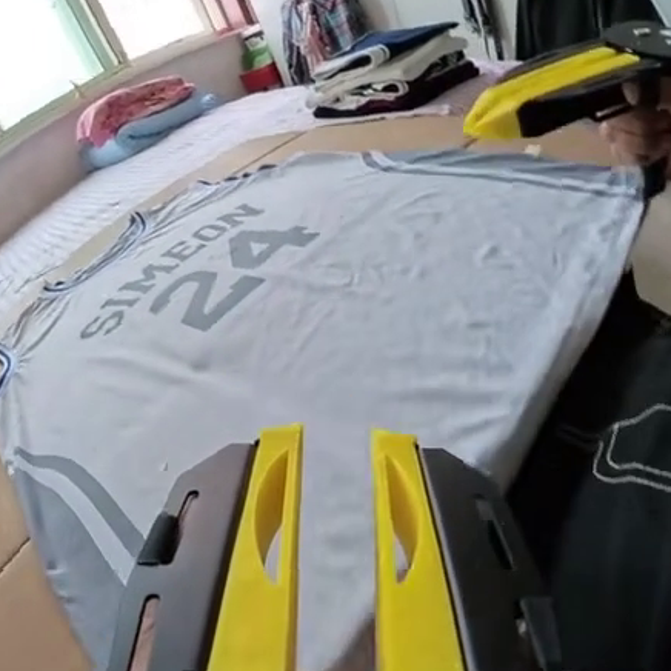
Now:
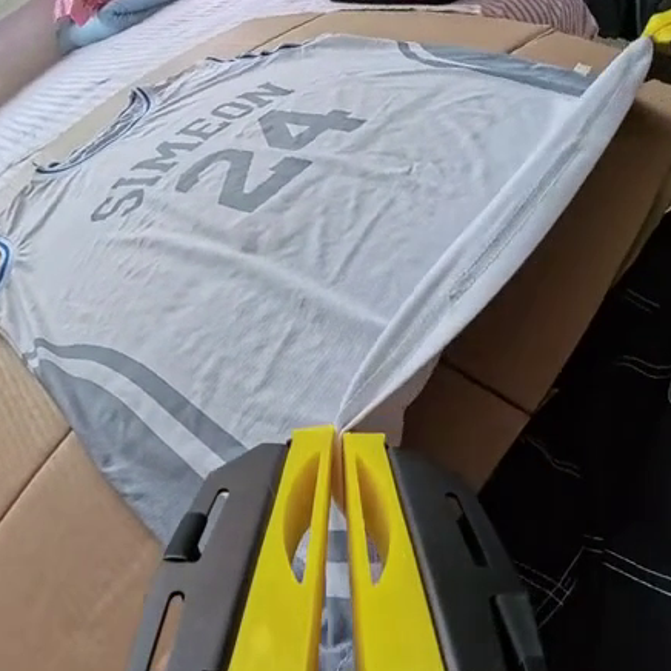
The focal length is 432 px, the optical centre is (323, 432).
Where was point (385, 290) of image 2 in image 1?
[315, 399]
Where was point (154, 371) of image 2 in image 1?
[103, 485]
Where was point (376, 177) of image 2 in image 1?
[319, 290]
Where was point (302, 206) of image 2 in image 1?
[250, 324]
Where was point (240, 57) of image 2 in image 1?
[225, 180]
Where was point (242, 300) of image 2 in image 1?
[187, 417]
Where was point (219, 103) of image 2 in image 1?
[200, 226]
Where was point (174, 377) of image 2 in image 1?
[119, 491]
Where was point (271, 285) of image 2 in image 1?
[214, 402]
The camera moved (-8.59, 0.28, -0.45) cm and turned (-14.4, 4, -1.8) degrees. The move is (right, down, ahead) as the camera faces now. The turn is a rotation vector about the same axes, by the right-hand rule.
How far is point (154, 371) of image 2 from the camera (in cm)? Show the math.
Match in image 1: (103, 485)
Lens distortion: too large to triangulate
Depth ≈ 37.8 cm
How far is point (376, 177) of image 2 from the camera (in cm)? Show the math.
Match in image 1: (319, 290)
Lens distortion: too large to triangulate
Depth ≈ 42.0 cm
